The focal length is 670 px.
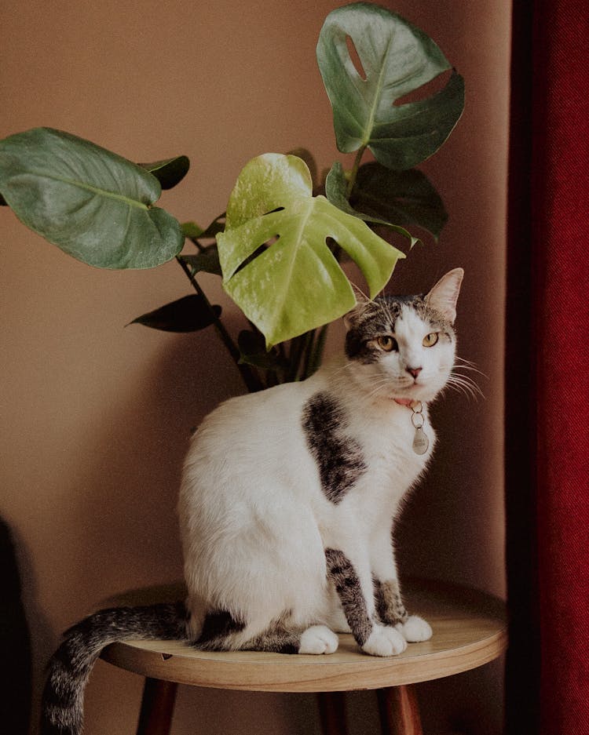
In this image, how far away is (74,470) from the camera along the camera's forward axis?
1.27 metres

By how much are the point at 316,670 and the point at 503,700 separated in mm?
621

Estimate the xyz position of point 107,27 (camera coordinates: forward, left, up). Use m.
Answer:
(1.27, 0.35, 0.64)

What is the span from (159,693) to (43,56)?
1125 mm

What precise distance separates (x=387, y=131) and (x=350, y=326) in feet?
0.93

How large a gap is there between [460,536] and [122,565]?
0.65 meters

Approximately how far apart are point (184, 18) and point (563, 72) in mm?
760

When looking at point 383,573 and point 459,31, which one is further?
point 459,31

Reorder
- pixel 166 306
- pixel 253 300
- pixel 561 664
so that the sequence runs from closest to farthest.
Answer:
pixel 253 300, pixel 561 664, pixel 166 306

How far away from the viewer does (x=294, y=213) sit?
0.76 metres

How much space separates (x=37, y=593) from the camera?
4.14 feet

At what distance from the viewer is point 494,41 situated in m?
1.25

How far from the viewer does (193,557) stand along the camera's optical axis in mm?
871

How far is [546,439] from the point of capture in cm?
88

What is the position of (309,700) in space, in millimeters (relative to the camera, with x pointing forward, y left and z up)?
(1325, -30, -657)

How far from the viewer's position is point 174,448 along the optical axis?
1306 mm

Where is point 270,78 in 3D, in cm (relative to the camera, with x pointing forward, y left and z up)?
(131, 5, 56)

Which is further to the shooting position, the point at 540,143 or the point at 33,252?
the point at 33,252

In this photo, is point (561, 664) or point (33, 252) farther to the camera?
point (33, 252)

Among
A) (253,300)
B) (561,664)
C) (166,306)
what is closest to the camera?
(253,300)

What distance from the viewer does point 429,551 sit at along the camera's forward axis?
130cm

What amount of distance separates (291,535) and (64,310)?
2.31 ft

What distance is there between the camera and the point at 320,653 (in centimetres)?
81
